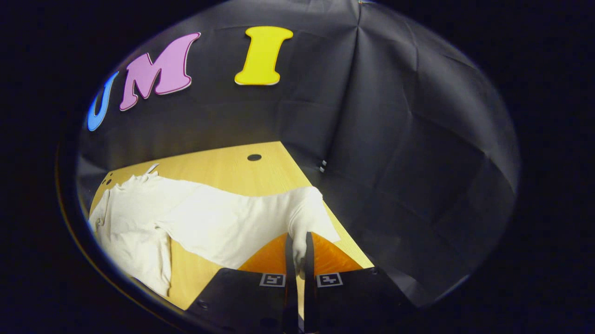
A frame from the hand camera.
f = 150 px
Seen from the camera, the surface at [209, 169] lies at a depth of 451 millimetres.
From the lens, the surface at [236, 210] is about 268 millimetres away.
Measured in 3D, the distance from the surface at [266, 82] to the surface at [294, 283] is 587 millimetres.
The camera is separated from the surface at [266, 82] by 441 millimetres.
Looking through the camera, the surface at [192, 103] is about 383 millimetres away.
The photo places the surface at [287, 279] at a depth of 62 millimetres.
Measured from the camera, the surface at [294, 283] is 61 millimetres away.
